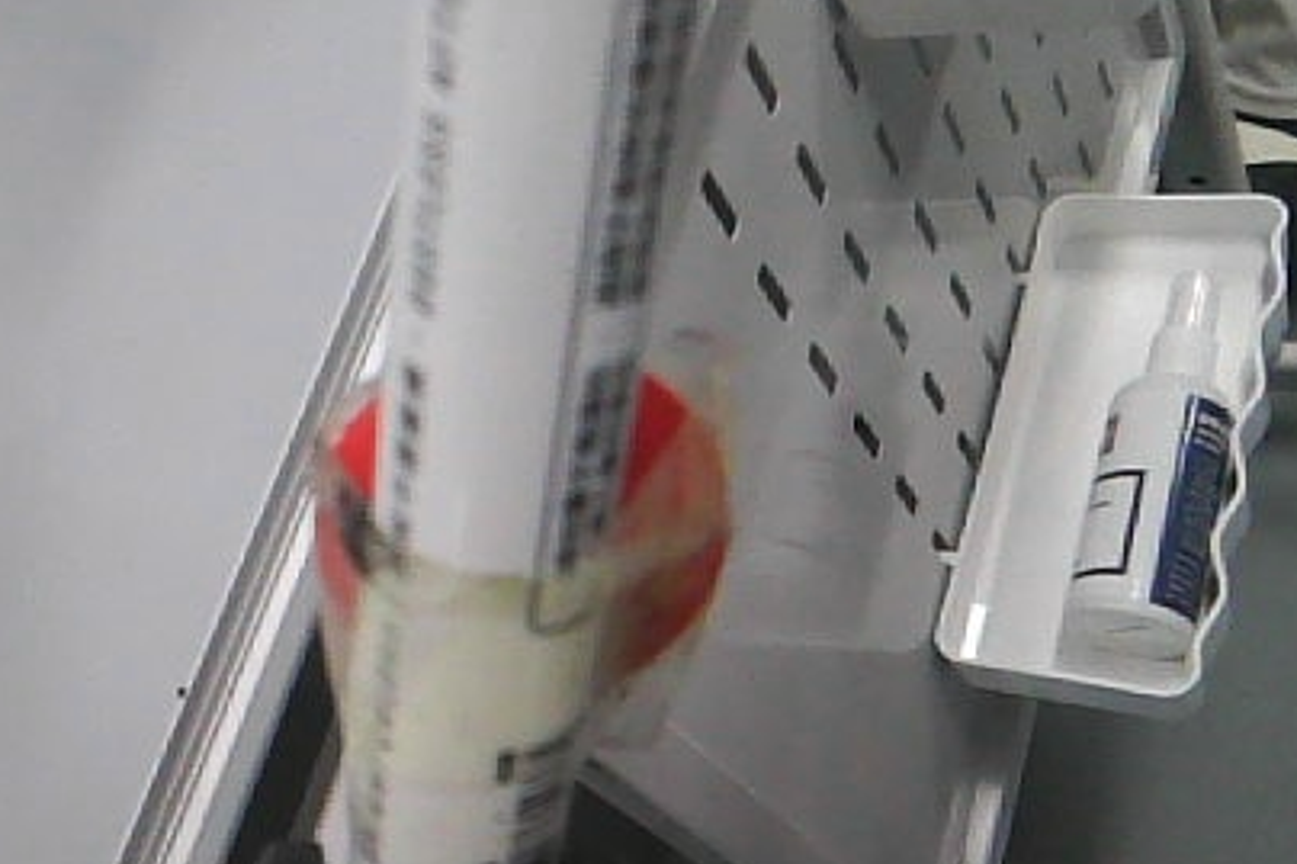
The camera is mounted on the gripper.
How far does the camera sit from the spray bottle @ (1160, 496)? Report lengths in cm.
~53.1 centimetres
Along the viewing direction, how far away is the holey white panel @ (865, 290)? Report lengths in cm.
~48.9 centimetres
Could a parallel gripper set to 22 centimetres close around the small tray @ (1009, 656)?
yes
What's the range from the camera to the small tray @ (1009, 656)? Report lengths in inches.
~21.7 inches
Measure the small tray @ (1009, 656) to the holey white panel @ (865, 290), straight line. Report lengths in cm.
~15.0 centimetres
